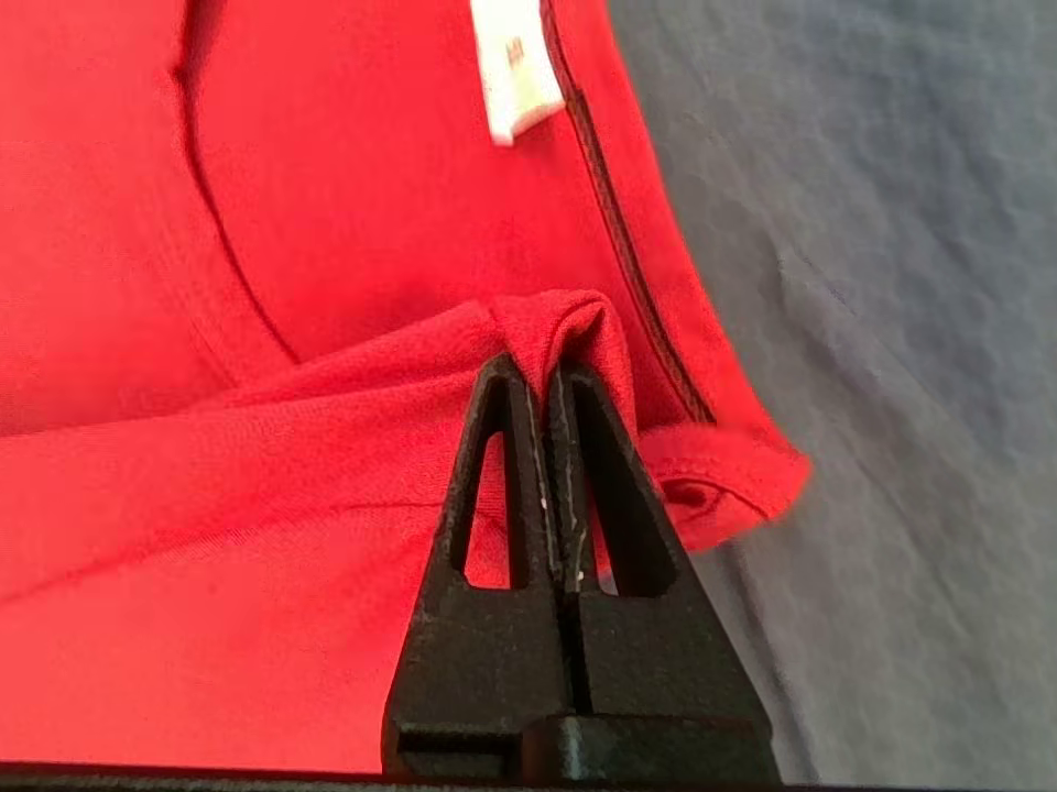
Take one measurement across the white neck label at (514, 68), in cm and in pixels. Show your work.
Actual span ≈ 1.4 cm
Edge pixels: (480, 74), (550, 63)
Span in the image = √((550 - 480)² + (74 - 63)²) = 71 px
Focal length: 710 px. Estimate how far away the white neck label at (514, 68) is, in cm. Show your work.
Distance = focal length × actual span / span in the image = 710 × 1.4 / 71 = 14.0 cm
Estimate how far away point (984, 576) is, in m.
0.130
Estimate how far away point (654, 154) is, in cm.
13.5
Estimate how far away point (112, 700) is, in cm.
16.1
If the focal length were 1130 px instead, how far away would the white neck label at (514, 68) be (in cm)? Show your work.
Distance = focal length × actual span / span in the image = 1130 × 1.4 / 71 = 22.3 cm
